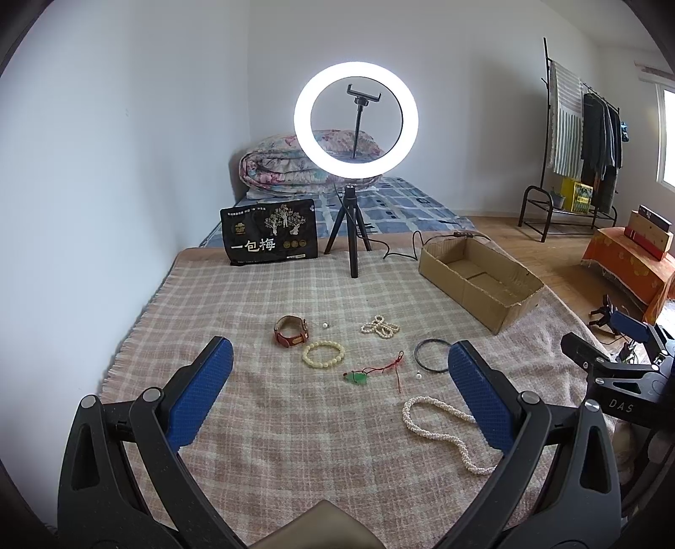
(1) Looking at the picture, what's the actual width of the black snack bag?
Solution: It measures about 0.145 m.
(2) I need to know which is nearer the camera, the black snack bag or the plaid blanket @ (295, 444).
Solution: Pretty sure it's the plaid blanket.
